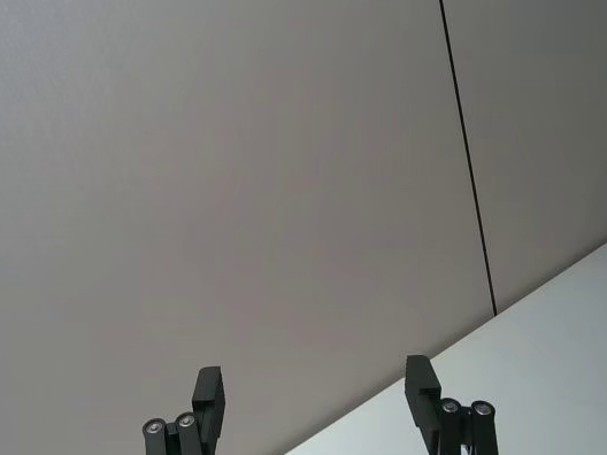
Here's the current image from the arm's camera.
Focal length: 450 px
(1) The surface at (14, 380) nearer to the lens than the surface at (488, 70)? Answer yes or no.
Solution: yes
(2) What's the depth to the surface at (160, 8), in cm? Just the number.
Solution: 33.1
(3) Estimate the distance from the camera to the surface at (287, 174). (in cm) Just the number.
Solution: 40.3
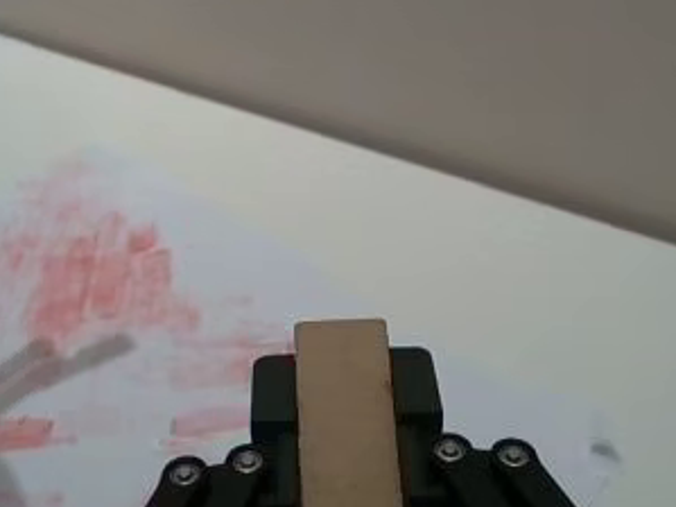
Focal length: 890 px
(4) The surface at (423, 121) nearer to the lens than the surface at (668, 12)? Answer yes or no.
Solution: no
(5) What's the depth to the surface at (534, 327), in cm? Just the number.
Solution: 36.7
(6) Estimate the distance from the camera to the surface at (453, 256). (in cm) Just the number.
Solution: 39.7
